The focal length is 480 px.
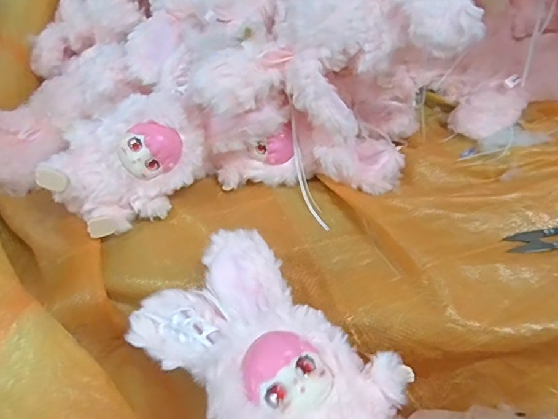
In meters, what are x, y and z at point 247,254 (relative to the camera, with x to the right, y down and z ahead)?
(-0.024, 0.034, 0.369)

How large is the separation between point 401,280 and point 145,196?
25.3 centimetres

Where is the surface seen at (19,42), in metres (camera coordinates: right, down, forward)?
(-0.306, -0.198, 0.585)

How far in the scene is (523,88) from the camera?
0.510 meters

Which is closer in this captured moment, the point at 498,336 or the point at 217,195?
the point at 498,336

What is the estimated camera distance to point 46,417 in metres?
0.321

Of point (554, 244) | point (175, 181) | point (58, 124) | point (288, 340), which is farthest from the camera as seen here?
point (58, 124)

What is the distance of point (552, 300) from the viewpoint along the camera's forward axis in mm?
372

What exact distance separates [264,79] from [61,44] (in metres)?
0.325

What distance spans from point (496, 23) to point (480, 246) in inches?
10.13

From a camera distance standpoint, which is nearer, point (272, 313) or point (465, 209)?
point (272, 313)

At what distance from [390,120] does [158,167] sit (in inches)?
9.42

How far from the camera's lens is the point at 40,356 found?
33.7cm

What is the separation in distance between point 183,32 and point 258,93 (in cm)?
14.8

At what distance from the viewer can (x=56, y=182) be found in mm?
438

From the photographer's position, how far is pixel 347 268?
1.360 feet

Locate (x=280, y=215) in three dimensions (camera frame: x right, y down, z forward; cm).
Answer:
(0.1, 0.6, 46.7)

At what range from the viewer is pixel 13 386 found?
12.90 inches

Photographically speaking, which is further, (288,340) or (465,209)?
(465,209)

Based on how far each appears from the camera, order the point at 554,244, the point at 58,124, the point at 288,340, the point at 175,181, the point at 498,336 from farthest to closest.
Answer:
the point at 58,124, the point at 175,181, the point at 554,244, the point at 498,336, the point at 288,340

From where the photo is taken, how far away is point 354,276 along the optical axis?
406 mm

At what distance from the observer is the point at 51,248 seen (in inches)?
18.06
